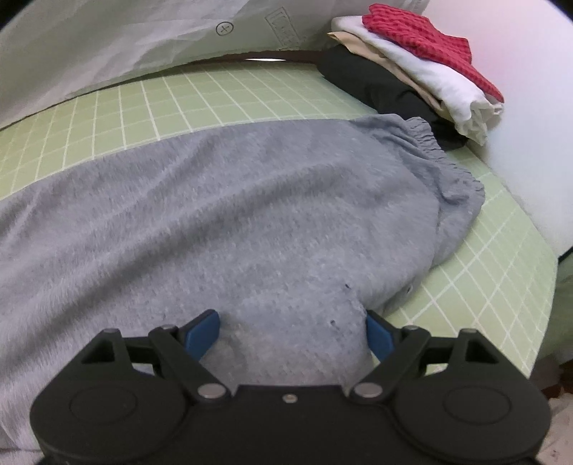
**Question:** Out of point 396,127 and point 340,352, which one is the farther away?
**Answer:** point 396,127

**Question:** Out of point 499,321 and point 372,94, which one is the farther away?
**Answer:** point 372,94

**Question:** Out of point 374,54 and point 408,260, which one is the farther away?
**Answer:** point 374,54

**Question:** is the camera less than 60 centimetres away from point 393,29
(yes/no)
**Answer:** yes

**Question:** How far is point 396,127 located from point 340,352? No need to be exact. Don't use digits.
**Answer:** twenty-nine centimetres

